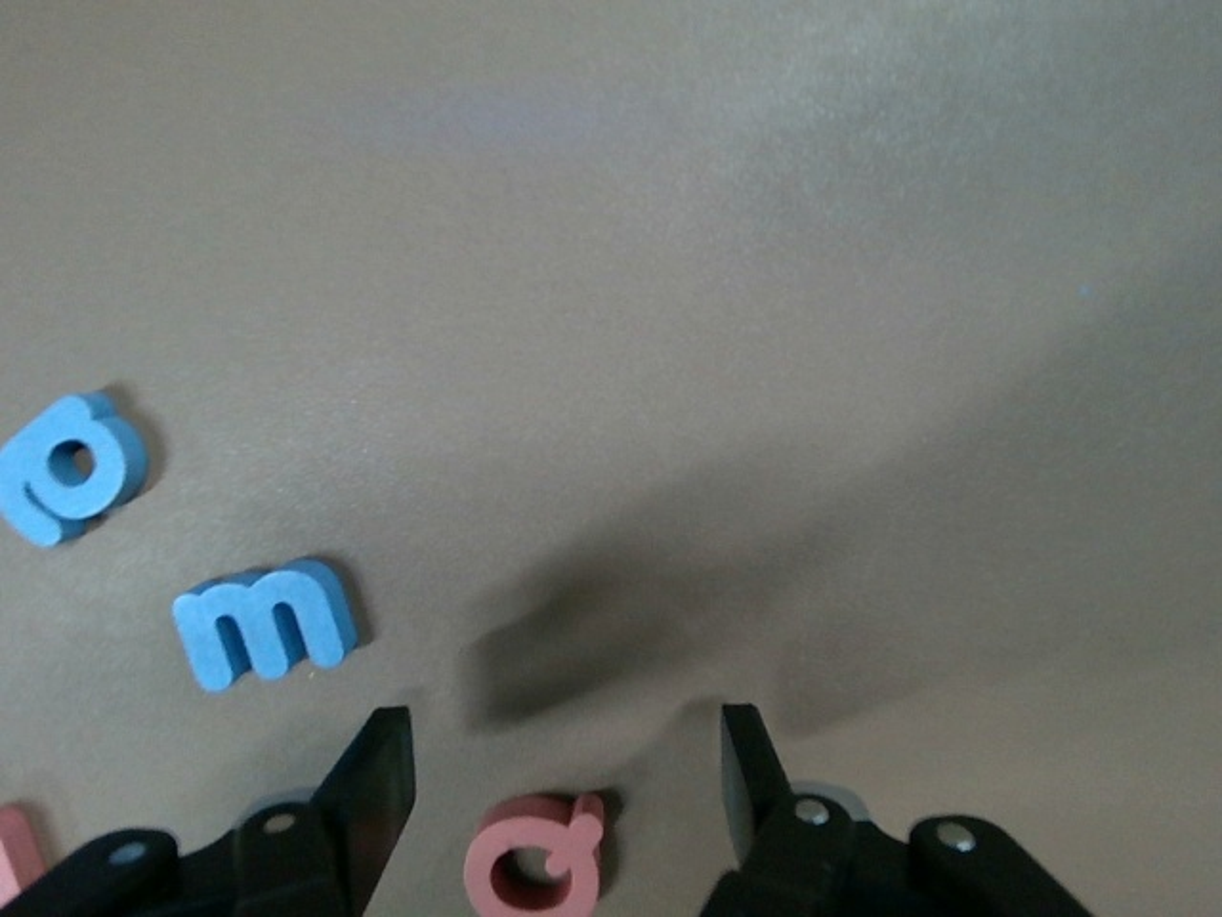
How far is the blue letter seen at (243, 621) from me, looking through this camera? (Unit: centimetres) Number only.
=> 16.3
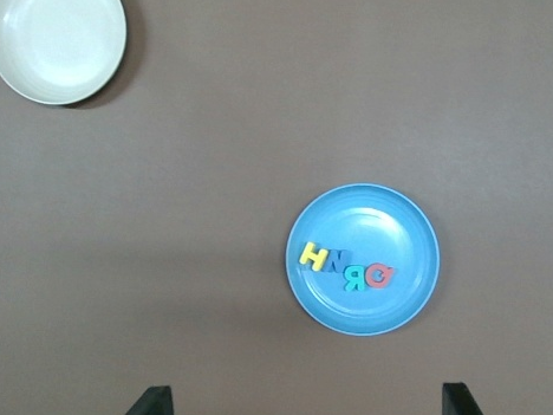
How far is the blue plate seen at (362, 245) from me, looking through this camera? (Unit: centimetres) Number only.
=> 61.0
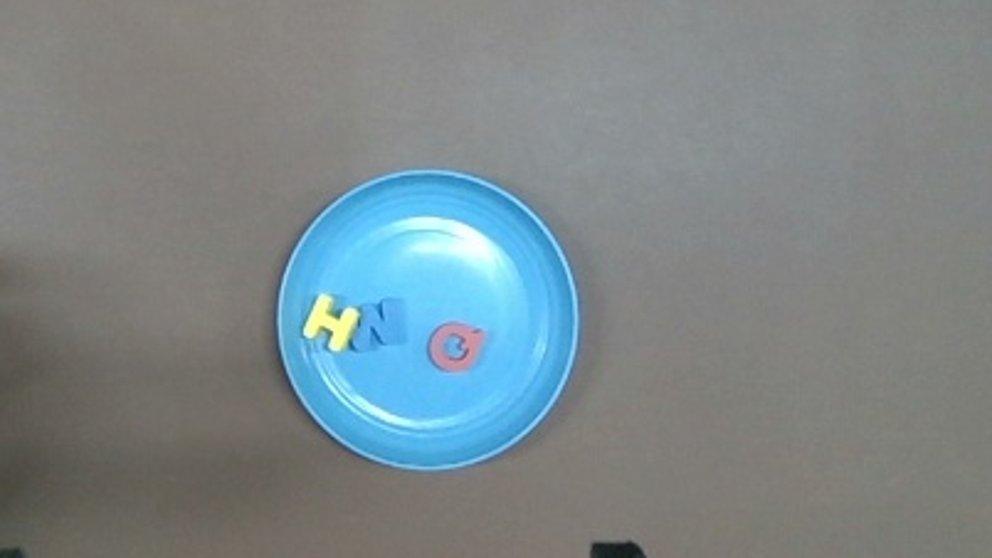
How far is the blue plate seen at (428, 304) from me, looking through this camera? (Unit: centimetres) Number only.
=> 64.8
